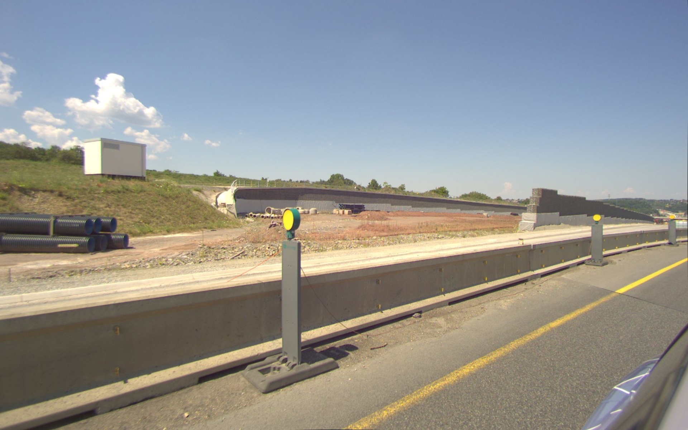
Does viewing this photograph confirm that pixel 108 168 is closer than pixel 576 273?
No

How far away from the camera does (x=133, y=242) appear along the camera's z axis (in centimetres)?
1820

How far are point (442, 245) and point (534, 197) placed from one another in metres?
32.9

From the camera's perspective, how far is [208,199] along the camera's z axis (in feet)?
135

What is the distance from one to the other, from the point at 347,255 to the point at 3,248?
1374cm

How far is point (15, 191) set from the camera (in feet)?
66.7

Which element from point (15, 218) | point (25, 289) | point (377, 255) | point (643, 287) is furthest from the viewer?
point (15, 218)

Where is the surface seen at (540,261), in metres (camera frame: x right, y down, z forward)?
(4.84, 1.16, 8.55)

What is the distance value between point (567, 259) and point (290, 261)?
7.98 m

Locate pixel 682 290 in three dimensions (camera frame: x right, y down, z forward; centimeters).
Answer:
(669, 150, 693)

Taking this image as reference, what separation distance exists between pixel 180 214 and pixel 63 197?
746 centimetres

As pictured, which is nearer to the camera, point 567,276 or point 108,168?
point 567,276

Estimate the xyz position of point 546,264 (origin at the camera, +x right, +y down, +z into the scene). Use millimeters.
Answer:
(5031, 1265, 8625)

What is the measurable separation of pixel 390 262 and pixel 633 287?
5.58 meters

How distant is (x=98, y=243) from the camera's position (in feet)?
50.0

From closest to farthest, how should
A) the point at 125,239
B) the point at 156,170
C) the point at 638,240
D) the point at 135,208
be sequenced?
the point at 638,240, the point at 125,239, the point at 135,208, the point at 156,170

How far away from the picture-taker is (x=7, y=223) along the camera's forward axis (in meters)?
14.2

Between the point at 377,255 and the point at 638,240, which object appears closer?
the point at 377,255

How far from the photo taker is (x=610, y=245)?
42.6ft

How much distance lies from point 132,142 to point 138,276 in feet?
90.2

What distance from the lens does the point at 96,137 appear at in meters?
28.9

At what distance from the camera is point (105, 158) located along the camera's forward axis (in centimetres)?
2919

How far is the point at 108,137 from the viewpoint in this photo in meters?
29.3
